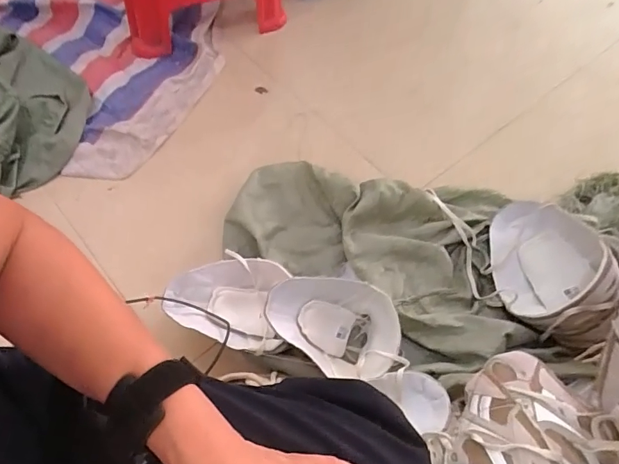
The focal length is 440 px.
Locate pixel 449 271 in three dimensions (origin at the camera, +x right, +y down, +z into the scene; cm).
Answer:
(24.1, 7.5, 82.7)

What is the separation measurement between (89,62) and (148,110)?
0.630 feet

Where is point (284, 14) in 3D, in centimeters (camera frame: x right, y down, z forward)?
(-6.6, -48.7, 105.6)

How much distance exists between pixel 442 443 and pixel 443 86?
109.4 cm

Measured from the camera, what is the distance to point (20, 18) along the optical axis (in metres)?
0.989

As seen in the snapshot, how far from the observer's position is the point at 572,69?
4.289 ft

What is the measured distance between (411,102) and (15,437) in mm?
1319

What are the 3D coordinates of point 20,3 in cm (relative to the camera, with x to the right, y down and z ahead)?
(-66.3, -51.9, 97.5)

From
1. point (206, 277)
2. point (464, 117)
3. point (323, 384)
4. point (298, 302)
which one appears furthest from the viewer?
point (464, 117)

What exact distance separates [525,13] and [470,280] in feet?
2.983

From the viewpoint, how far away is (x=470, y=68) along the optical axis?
4.508 ft

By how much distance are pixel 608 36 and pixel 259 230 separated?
3.611 ft

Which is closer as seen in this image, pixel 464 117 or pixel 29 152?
pixel 29 152

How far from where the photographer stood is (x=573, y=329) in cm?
73.5

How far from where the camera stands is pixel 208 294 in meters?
0.751

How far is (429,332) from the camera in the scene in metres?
0.749

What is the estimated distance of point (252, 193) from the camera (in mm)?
845

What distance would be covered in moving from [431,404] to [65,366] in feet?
1.751

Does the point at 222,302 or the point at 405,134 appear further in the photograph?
the point at 405,134

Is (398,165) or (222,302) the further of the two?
(398,165)

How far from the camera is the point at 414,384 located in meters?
0.664

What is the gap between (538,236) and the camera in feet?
2.734

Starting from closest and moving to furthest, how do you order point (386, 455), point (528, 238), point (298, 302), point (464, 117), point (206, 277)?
1. point (386, 455)
2. point (298, 302)
3. point (206, 277)
4. point (528, 238)
5. point (464, 117)
